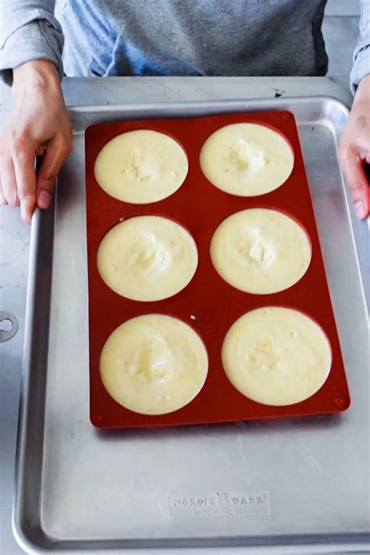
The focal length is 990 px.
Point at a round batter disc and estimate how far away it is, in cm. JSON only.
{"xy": [276, 356], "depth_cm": 94.1}
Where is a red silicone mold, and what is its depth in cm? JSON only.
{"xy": [207, 279], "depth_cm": 97.6}
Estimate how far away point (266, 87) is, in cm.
115.2
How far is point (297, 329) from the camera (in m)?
0.95
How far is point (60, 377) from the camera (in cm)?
95.0
